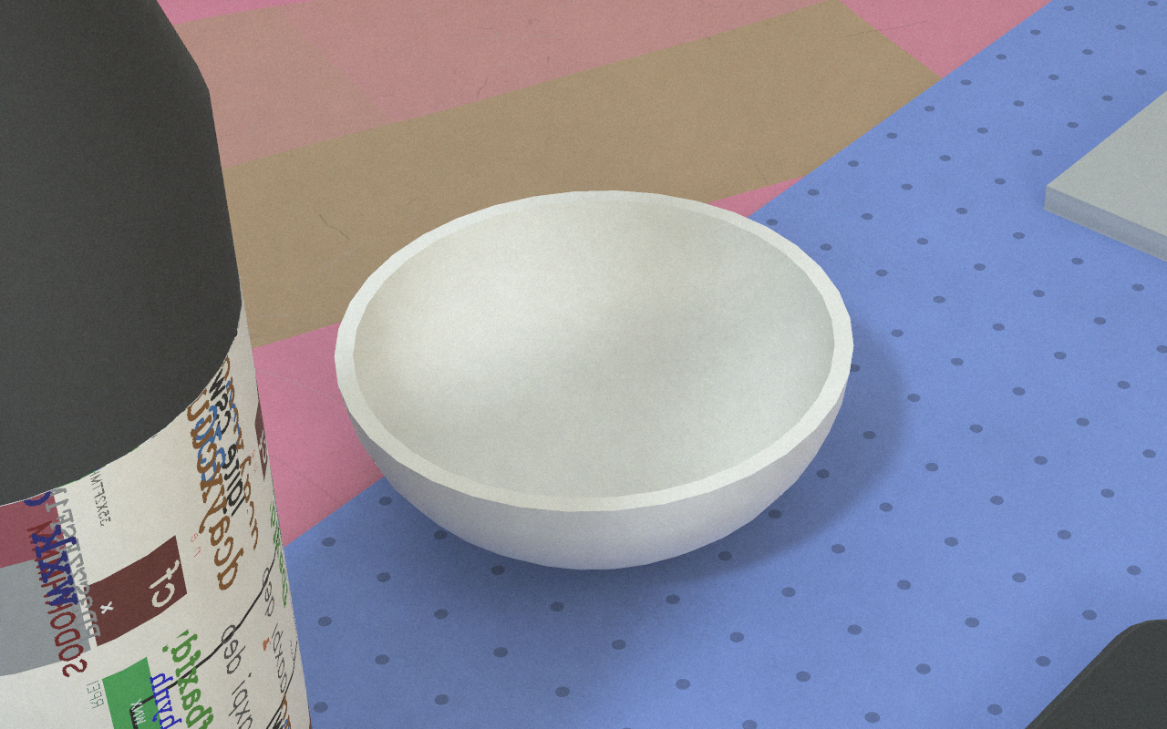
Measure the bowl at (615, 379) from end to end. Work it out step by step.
Physical size ≈ 8.1 cm
Opposite edges: (337, 379), (847, 379)
Size in the image = 847 - 337 = 510 px
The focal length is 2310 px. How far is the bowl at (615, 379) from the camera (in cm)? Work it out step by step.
Distance = focal length · physical size / size in the image = 2310 · 8.1 / 510 = 36.7 cm
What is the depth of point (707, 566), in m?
0.375
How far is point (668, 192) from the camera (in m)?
0.459
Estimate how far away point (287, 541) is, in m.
0.384
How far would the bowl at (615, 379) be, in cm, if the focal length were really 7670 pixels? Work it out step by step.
Distance = focal length · physical size / size in the image = 7670 · 8.1 / 510 = 121.8 cm
